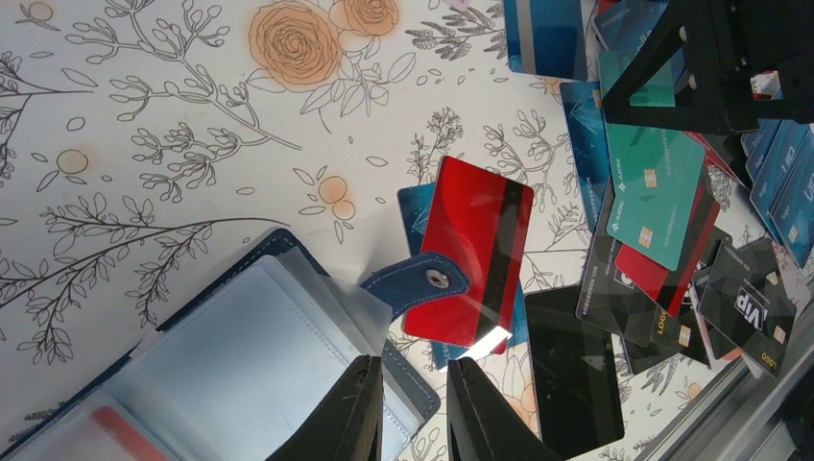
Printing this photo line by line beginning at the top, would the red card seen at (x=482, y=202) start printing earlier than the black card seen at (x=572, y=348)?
Yes

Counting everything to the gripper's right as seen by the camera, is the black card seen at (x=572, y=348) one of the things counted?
Yes

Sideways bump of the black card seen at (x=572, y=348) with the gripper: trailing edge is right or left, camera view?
Left

